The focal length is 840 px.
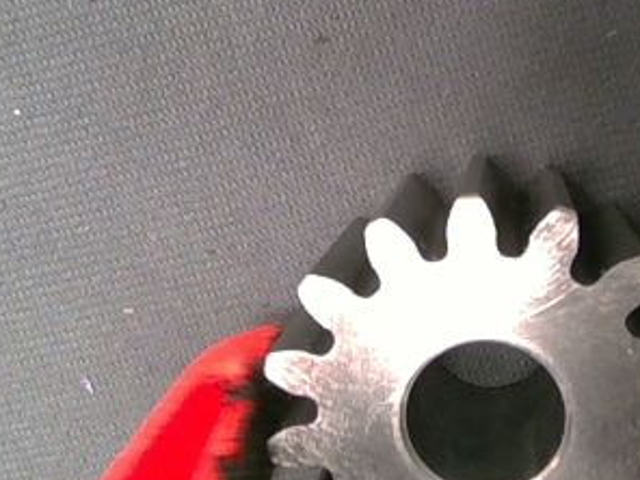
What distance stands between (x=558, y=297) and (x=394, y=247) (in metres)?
0.016

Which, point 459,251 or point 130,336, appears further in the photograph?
point 130,336

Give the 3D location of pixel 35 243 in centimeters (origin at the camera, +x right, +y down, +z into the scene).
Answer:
(-3.5, 0.0, 11.4)

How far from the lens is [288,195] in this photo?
105 millimetres

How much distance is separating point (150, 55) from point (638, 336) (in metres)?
0.065

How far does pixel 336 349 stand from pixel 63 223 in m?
0.048

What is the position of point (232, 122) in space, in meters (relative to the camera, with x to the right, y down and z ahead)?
(-0.010, -0.014, 0.104)

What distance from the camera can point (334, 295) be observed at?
7.8 cm

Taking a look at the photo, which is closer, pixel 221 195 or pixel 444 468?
pixel 444 468

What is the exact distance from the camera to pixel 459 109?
0.319 ft

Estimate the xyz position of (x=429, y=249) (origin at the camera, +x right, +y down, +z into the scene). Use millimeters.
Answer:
(10, 1, 79)

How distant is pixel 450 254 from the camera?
0.076 meters

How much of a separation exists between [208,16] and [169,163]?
0.73 inches

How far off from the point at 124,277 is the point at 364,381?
4.4 cm

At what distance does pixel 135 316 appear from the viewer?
0.373 feet

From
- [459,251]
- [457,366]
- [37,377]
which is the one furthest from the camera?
[37,377]

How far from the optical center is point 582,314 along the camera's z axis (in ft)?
0.246

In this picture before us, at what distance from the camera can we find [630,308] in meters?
0.074

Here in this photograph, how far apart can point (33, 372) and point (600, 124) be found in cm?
7.9

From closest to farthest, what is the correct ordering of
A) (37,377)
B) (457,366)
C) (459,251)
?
(459,251)
(457,366)
(37,377)

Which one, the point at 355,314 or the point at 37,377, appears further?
the point at 37,377

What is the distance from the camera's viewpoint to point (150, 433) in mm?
83

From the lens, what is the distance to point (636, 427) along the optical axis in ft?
0.249
